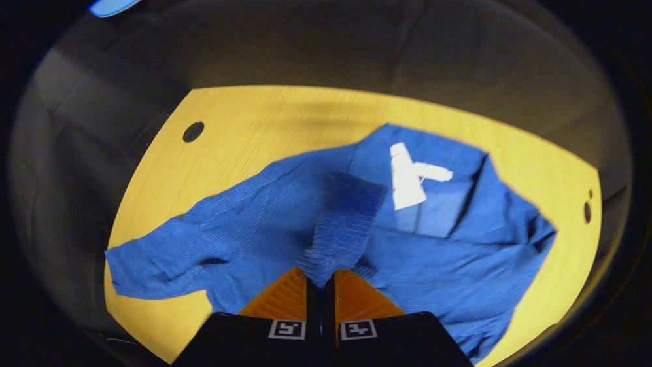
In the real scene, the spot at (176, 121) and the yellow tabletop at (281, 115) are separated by 11 in, point to point.
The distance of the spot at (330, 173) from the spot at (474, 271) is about 10 in.
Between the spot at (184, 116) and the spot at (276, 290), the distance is 19 in.
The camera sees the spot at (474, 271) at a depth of 7 in.
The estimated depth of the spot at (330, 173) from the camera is 11 in.
